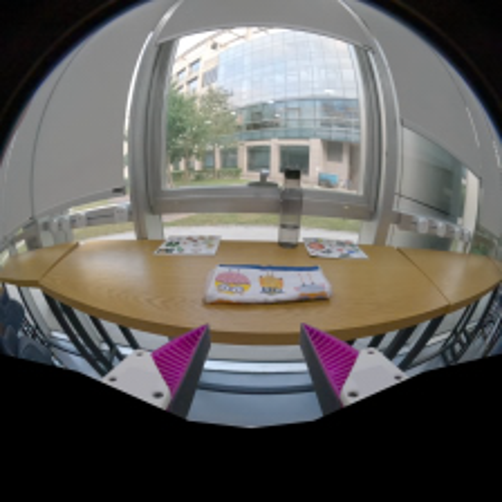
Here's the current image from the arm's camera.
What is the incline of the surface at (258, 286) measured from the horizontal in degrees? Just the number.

1

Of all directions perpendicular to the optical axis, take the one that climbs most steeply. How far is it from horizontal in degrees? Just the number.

64

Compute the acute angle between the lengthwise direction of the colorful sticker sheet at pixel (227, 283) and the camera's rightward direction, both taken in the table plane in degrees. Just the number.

2

